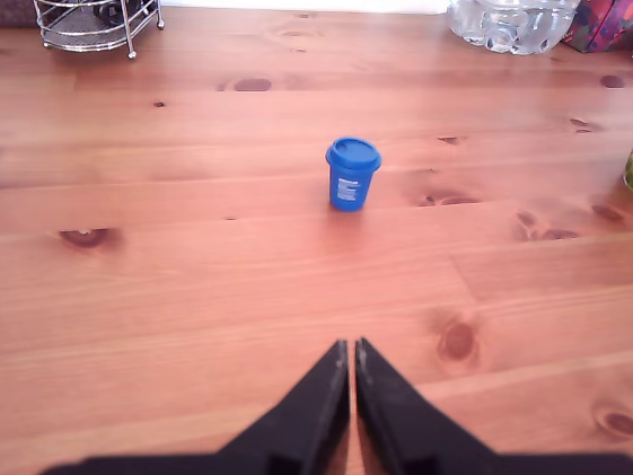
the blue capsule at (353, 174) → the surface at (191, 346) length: 0.145 metres.
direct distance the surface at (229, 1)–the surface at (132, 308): 0.484 metres.
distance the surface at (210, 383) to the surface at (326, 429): 0.170 metres.
